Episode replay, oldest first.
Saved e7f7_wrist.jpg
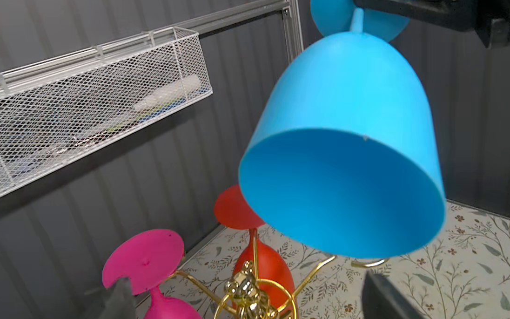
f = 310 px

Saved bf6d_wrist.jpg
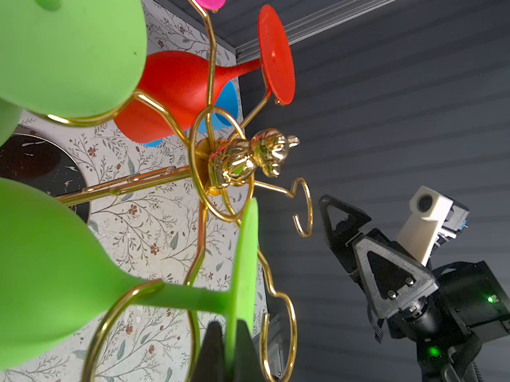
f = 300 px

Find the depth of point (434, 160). approximately 0.690 m
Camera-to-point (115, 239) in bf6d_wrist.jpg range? approximately 0.427 m
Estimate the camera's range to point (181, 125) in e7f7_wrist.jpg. approximately 0.686 m
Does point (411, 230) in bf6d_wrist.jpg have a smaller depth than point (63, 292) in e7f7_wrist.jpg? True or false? true
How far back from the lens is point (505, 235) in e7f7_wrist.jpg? approximately 0.629 m
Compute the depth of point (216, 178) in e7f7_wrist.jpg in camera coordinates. approximately 0.802 m
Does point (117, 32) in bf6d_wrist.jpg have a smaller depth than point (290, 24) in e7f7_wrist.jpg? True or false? true
